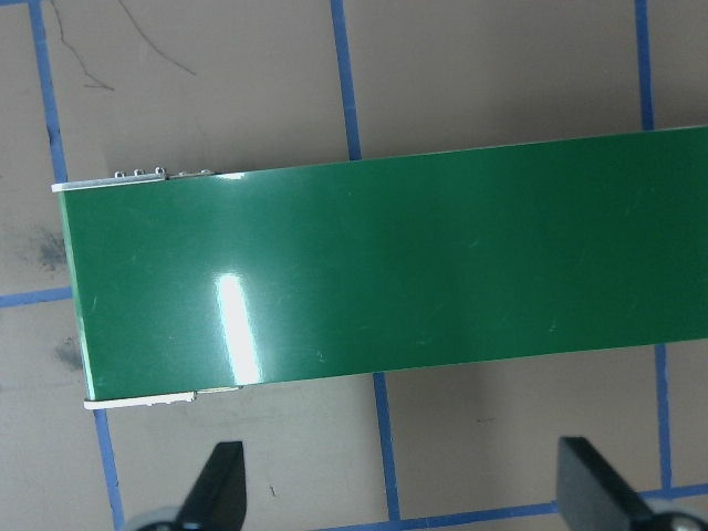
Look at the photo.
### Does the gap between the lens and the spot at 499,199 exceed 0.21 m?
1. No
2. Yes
2.

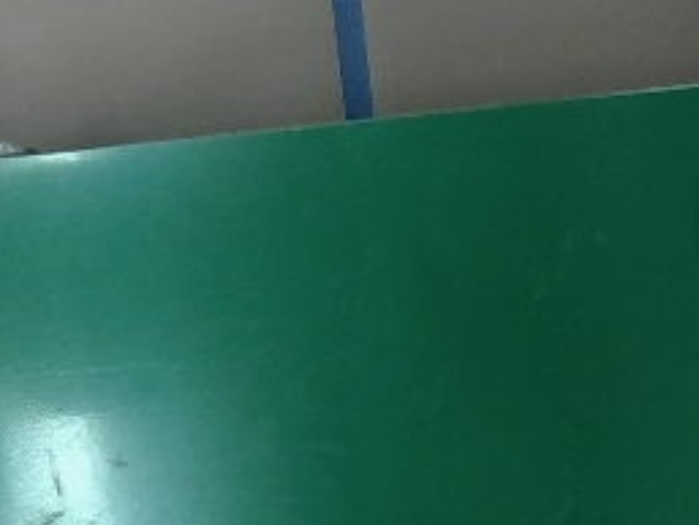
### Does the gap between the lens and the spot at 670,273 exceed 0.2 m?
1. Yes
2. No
1.

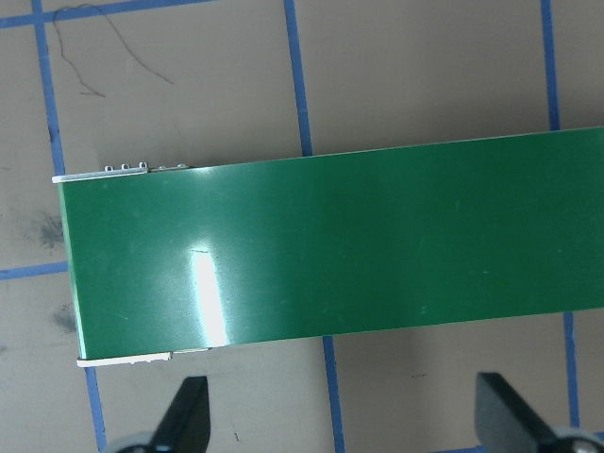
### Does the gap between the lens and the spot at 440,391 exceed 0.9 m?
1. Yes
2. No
2.

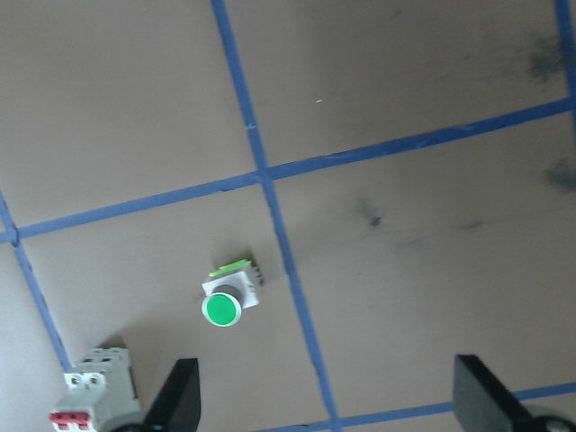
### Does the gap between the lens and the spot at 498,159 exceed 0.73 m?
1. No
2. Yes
1.

